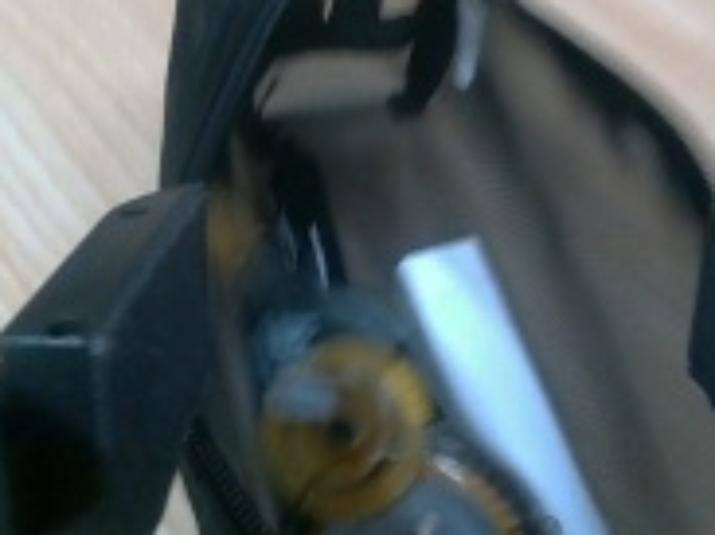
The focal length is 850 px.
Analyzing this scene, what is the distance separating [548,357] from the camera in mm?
197

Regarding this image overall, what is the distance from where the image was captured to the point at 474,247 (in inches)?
8.31

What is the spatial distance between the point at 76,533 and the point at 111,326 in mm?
18

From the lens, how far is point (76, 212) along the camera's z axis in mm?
222

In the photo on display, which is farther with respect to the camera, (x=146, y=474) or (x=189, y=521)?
(x=189, y=521)

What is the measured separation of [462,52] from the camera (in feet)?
0.707

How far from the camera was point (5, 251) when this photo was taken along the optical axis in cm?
21.6

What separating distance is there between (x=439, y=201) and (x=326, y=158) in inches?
1.26

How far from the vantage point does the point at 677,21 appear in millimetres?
260

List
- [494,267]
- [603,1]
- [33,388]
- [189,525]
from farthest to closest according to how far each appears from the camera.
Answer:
1. [603,1]
2. [494,267]
3. [189,525]
4. [33,388]

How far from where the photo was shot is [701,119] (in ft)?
0.787

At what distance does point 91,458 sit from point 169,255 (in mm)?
22

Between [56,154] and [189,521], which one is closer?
[189,521]

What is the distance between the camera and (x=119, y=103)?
24.1cm

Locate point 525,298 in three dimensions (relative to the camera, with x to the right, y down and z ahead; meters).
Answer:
(0.040, 0.007, 0.204)

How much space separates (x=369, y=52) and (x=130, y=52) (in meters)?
0.077

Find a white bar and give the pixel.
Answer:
(509, 427)

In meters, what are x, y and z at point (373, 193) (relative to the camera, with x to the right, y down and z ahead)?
(0.004, -0.019, 0.218)
